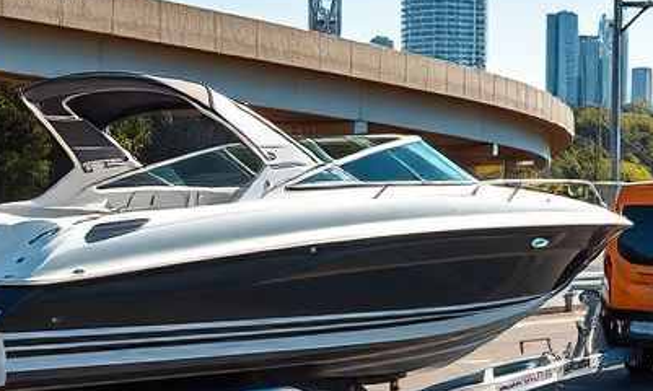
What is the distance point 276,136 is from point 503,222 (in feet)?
7.09

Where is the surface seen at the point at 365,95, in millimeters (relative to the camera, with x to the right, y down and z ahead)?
(986, -2535, 36356)

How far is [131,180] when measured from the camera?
38.2 ft

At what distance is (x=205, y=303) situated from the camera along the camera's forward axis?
9.64 metres

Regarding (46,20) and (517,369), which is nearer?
(517,369)

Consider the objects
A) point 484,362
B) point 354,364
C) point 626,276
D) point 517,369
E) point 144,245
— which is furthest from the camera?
point 484,362

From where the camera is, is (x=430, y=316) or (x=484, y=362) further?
(x=484, y=362)

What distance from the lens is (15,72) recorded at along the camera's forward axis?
2579 centimetres

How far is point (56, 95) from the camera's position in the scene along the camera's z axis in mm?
11692

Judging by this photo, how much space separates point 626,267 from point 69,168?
649 centimetres

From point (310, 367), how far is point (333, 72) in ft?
78.0

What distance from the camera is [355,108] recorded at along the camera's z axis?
35.9 metres

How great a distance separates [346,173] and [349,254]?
800mm

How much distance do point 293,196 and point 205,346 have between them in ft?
4.61

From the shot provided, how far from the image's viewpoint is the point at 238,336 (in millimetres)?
9894

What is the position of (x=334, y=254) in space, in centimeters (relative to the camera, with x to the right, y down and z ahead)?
(6, 43, 1041)

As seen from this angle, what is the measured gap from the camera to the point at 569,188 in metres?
14.4

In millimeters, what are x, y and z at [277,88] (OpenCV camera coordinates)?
(-1118, -2438, 32731)

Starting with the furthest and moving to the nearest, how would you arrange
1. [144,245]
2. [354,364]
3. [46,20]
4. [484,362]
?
[46,20] > [484,362] > [354,364] > [144,245]

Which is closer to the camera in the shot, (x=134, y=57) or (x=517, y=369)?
(x=517, y=369)

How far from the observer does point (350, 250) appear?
10521 mm

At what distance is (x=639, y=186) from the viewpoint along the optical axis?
15613mm

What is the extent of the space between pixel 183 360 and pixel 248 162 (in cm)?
188
